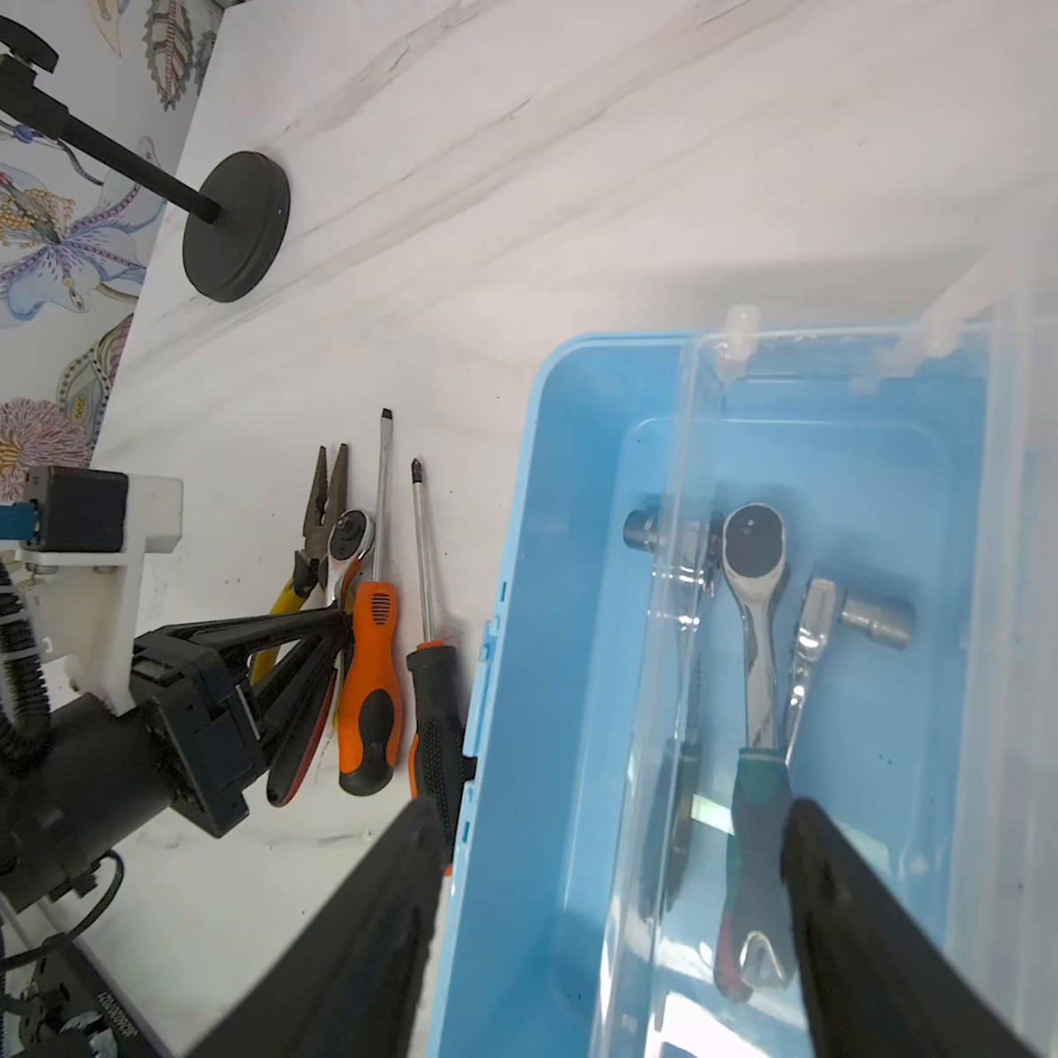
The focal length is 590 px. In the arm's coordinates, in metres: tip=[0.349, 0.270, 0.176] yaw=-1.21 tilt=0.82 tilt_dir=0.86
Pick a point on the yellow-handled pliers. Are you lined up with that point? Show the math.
Yellow-handled pliers: at (325, 501)
Spot straight below the gripper: (777, 729)
Gap right in the image ≈ -0.272 m
Gap up in the image ≈ 0.113 m
Image right, in the arm's axes = (cos(yaw), sin(yaw)) = (cos(-1.21), sin(-1.21)) = (0.353, -0.936)
Image up, in the arm's axes = (-sin(yaw), cos(yaw)) = (0.936, 0.353)
Move = gap right × image right + gap up × image up = -0.272 × (0.353, -0.936) + 0.113 × (0.936, 0.353) = (0.010, 0.294) m
New position = tip + move = (0.349, 0.270) + (0.010, 0.294) = (0.359, 0.564) m
Distance to move = √(0.010² + 0.294²) = 0.294 m
Lined up (within 0.02 m)? 0.294 ≥ 0.02, so no
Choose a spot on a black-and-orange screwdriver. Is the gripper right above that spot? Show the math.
Black-and-orange screwdriver: at (373, 711)
Spot straight below the gripper: (777, 729)
Gap right in the image ≈ -0.202 m
Gap up in the image ≈ -0.001 m
Image right, in the arm's axes = (cos(yaw), sin(yaw)) = (cos(-1.21), sin(-1.21)) = (0.353, -0.936)
Image up, in the arm's axes = (-sin(yaw), cos(yaw)) = (0.936, 0.353)
Move = gap right × image right + gap up × image up = -0.202 × (0.353, -0.936) + (-0.001) × (0.936, 0.353) = (-0.072, 0.189) m
New position = tip + move = (0.349, 0.270) + (-0.072, 0.189) = (0.277, 0.459) m
Distance to move = √((-0.072)² + 0.189²) = 0.202 m
Lined up (within 0.02 m)? 0.202 ≥ 0.02, so no
